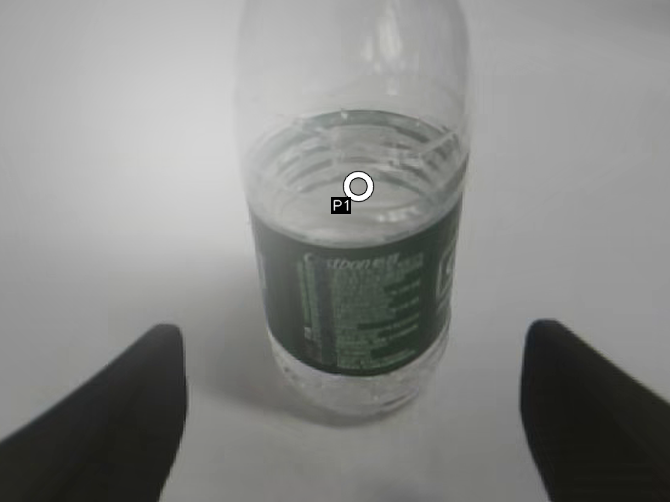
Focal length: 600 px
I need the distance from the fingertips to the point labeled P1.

49 millimetres.

